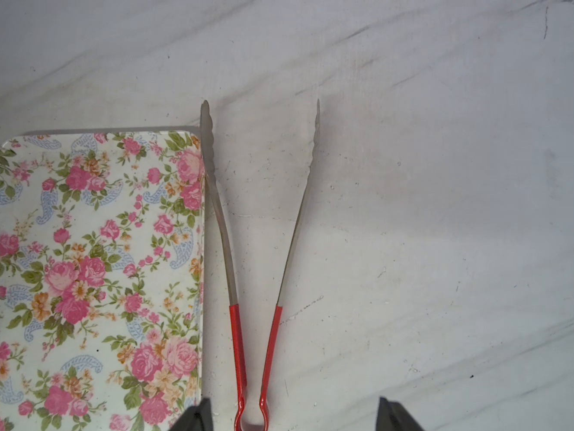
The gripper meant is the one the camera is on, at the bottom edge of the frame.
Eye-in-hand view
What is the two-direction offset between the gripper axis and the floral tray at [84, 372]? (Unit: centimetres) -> 20 centimetres to the left, 13 centimetres down.
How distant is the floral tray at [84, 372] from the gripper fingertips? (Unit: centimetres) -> 27 centimetres.
